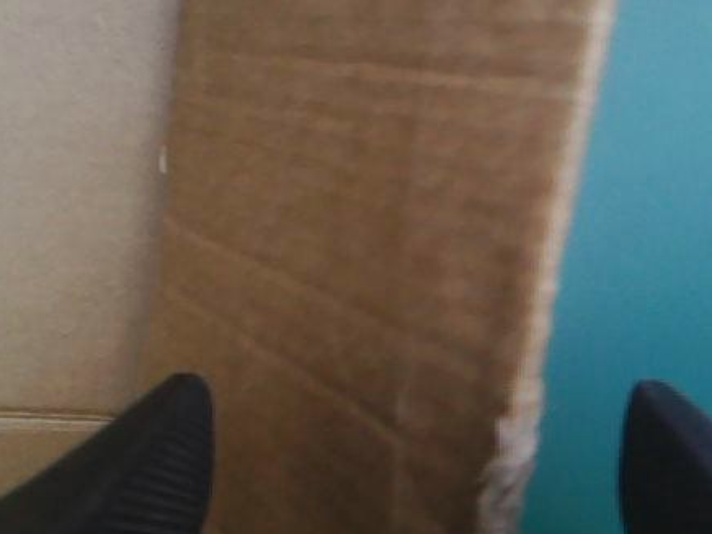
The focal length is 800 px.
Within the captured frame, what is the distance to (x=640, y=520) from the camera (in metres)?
0.11

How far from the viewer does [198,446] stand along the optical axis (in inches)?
4.59

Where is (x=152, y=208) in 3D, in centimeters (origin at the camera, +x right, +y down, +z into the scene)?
(-4.6, -1.4, 18.8)

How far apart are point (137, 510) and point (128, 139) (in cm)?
10.8

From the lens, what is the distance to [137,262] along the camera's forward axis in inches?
7.49

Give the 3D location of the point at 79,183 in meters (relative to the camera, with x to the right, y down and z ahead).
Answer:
(-0.061, -0.019, 0.184)

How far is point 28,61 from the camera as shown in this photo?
0.18 m

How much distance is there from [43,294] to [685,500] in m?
0.14

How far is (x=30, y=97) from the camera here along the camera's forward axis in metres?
0.18

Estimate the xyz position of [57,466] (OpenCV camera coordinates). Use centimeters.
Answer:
(-3.3, 2.2, 9.5)

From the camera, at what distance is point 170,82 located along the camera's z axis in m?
0.18

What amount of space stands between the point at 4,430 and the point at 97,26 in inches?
3.68

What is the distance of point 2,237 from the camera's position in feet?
0.60

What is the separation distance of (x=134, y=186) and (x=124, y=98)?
2.0 centimetres

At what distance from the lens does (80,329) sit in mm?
191

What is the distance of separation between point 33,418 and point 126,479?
0.11m

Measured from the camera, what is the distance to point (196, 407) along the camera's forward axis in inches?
4.54
